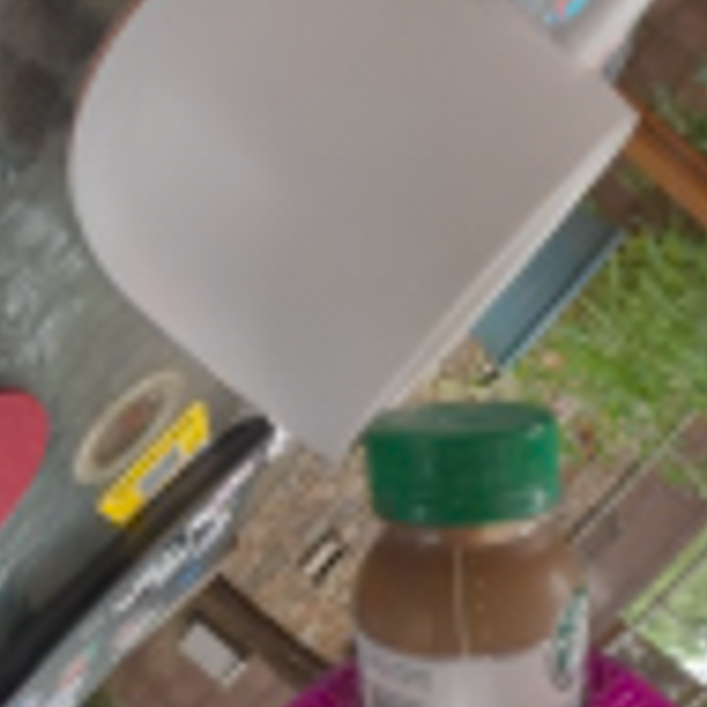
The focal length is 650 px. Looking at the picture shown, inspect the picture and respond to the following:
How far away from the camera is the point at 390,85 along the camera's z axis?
0.327 ft

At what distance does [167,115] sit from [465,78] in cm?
5.4

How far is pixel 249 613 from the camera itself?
3.814 m

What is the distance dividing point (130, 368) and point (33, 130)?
14.9cm

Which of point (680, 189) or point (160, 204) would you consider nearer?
point (160, 204)

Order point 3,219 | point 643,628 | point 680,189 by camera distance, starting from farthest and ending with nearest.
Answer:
point 643,628 → point 680,189 → point 3,219

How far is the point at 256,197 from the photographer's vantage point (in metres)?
0.108

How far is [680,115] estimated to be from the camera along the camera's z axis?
2144mm

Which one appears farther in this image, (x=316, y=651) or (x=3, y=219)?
(x=316, y=651)

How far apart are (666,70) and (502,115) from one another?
3541mm

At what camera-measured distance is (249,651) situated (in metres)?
3.958

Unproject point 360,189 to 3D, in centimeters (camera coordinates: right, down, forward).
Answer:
(0.1, -2.6, 10.2)

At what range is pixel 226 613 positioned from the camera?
150.72 inches

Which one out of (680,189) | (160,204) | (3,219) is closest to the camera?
(160,204)

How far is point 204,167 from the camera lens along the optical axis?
0.365 ft

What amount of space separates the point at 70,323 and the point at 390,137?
15.4 cm

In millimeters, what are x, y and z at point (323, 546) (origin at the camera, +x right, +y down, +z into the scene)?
(-195, 1107, 3663)

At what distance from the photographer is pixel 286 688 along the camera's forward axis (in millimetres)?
3997

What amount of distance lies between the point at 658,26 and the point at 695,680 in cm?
381.7

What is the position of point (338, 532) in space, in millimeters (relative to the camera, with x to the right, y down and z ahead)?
(-104, 1007, 3623)

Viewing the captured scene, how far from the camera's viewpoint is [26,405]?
8.38 inches

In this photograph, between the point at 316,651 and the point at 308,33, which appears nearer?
the point at 308,33
